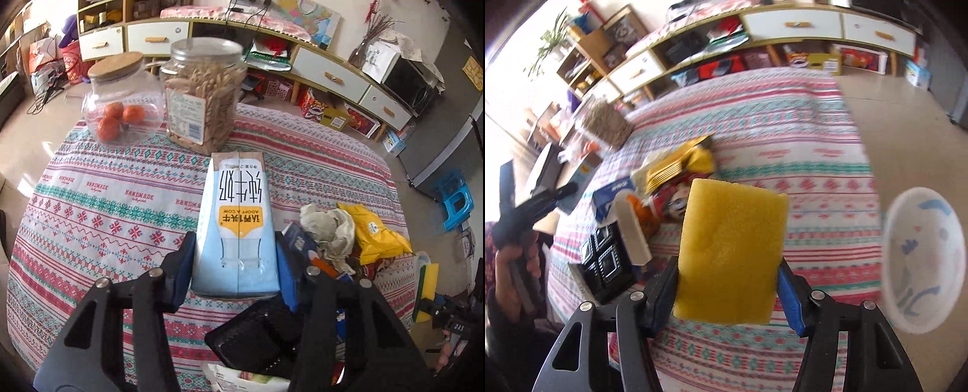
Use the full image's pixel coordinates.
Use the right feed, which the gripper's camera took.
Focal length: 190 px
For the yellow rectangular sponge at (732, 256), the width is 2.3 inches.
